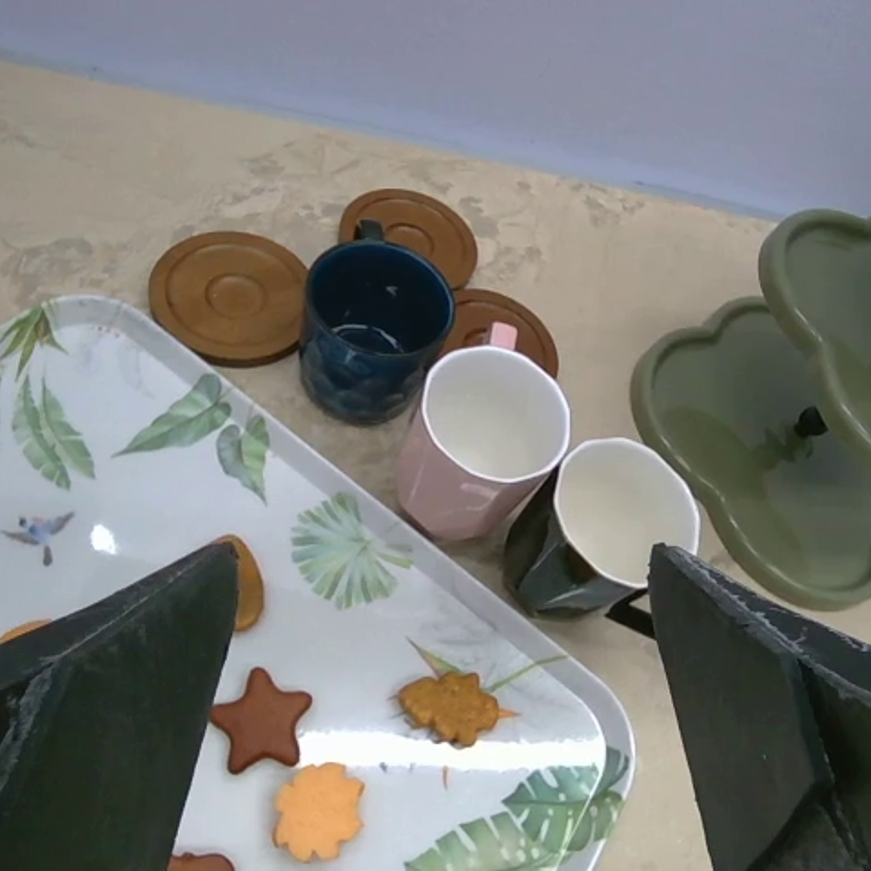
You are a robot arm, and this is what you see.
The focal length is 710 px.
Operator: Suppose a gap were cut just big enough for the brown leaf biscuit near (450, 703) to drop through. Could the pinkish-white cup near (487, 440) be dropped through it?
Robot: no
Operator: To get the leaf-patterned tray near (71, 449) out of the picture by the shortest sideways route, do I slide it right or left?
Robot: left
